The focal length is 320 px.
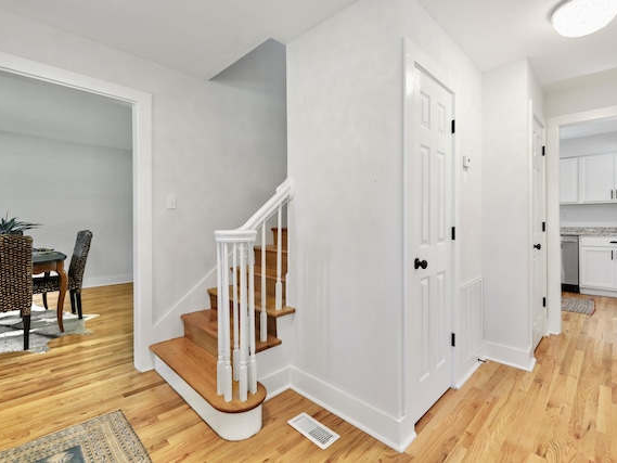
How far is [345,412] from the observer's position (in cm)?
176

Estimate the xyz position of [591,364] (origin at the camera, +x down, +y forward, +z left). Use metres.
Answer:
(0.99, 2.44, -2.10)

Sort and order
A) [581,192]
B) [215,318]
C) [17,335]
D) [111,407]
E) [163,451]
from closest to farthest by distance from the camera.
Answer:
[163,451] → [111,407] → [215,318] → [17,335] → [581,192]

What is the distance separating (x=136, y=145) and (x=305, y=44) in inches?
53.1

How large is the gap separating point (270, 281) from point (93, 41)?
1.99 metres

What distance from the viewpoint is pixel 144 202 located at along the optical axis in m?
2.26

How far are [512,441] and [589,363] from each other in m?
1.41

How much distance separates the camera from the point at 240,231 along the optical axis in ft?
5.21

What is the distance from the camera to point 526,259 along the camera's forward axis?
2399 millimetres

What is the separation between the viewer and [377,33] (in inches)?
63.3

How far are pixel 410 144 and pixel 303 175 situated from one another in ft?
2.30

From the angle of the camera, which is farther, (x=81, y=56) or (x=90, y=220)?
(x=90, y=220)

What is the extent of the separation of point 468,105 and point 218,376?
7.98 feet

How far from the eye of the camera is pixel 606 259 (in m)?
4.54

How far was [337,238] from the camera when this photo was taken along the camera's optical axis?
71.5 inches

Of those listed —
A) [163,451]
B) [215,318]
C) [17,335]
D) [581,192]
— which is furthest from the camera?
[581,192]

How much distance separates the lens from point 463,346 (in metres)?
2.24

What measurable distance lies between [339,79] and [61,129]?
449cm

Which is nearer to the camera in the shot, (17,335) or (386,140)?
(386,140)

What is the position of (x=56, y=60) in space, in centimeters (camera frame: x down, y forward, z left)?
(-105, 192, 155)

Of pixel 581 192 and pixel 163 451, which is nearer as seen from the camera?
pixel 163 451

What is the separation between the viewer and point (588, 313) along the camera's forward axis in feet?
12.3

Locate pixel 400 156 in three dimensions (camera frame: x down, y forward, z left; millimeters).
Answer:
(-360, 1550, -442)
